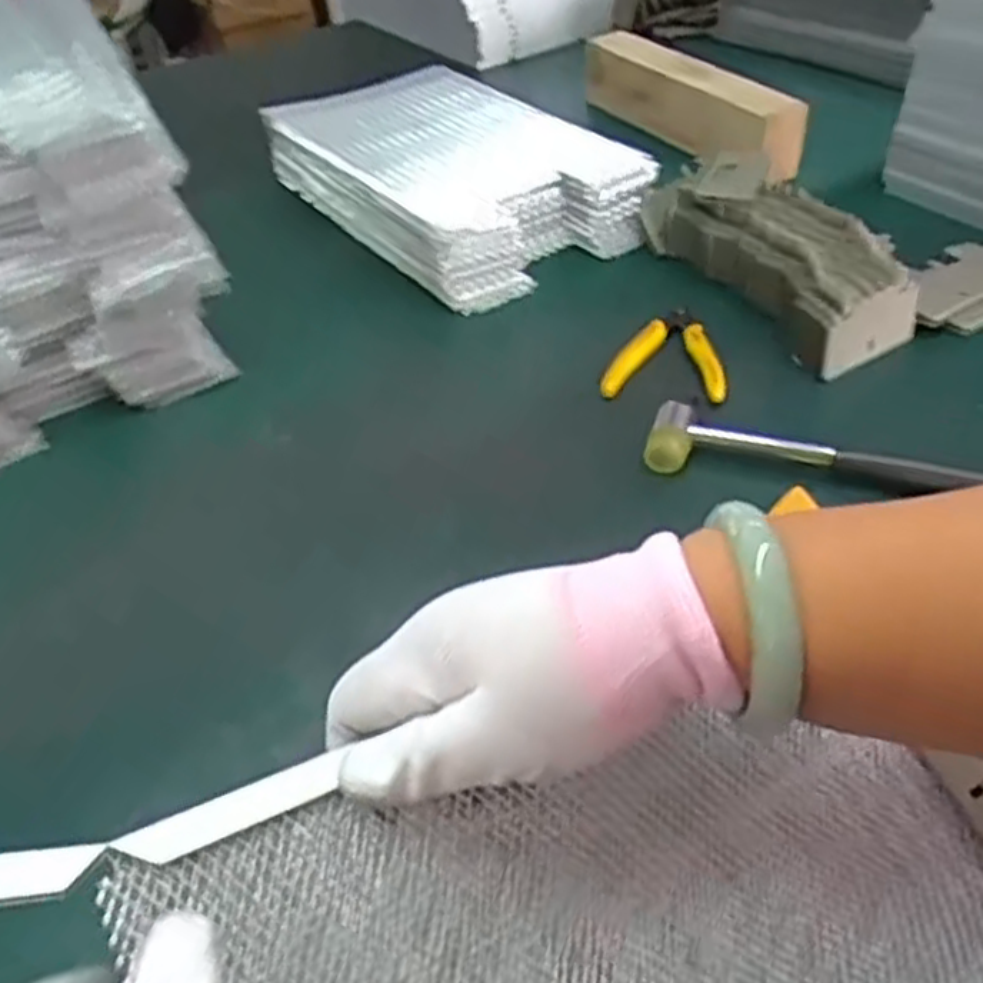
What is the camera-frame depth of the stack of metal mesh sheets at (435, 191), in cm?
85.0
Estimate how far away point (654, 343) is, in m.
0.651
